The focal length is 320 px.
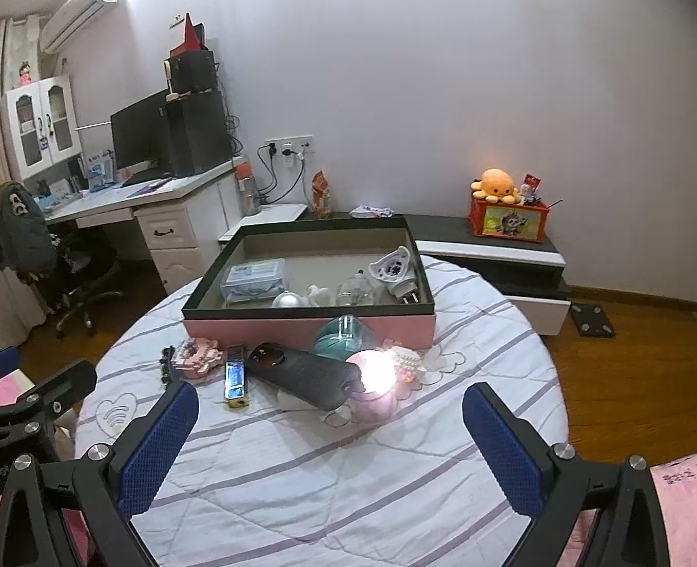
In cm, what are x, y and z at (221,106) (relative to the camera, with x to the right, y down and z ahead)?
(-58.8, -85.2, 125.3)

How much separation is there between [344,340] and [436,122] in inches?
49.99

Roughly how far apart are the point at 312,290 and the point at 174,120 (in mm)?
1232

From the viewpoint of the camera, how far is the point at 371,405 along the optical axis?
9.68 inches

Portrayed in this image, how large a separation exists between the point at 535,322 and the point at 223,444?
129.7cm

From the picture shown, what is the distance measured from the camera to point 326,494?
0.675 feet

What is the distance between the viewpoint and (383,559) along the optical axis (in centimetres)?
15.7

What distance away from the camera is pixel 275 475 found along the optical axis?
221 mm

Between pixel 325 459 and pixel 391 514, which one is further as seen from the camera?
pixel 325 459

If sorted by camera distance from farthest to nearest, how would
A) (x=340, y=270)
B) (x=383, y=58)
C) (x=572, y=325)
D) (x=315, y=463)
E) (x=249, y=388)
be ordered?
(x=572, y=325) > (x=383, y=58) > (x=340, y=270) > (x=249, y=388) > (x=315, y=463)

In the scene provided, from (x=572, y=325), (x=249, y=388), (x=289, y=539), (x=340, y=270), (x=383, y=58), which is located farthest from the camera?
(x=572, y=325)

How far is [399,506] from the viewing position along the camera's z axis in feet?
0.632

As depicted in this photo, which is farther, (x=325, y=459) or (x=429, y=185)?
(x=429, y=185)

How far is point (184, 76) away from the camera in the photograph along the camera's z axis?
3.320 ft

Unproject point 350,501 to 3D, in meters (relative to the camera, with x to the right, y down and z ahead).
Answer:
(0.004, 0.165, 0.200)

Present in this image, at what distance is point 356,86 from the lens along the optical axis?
1.206 meters

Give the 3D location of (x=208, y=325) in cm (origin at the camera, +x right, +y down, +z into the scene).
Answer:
(-16.0, 4.7, 33.4)

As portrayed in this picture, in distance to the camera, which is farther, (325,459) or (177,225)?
(177,225)

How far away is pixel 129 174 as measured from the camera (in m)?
1.605

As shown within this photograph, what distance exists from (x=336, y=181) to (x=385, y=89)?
508 mm

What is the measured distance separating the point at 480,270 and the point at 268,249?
0.917m

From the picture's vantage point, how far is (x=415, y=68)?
3.645 ft

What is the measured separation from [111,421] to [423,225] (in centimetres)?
132.0
